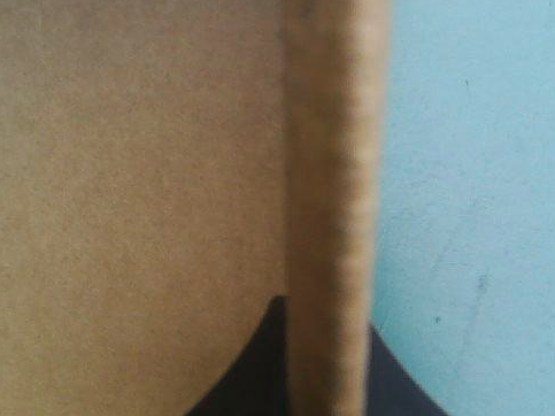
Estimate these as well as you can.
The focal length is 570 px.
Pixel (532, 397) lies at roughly thirty-five centimetres from the camera.
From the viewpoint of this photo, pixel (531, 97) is thirty-nine centimetres away.
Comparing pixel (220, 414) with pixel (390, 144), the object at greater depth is pixel (390, 144).
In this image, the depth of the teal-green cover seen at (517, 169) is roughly thirty-eight centimetres.
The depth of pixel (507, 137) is thirty-nine centimetres.
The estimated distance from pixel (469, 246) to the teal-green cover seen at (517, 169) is six centimetres.
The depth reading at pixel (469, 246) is thirty-eight centimetres.
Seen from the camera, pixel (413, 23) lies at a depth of forty-two centimetres.
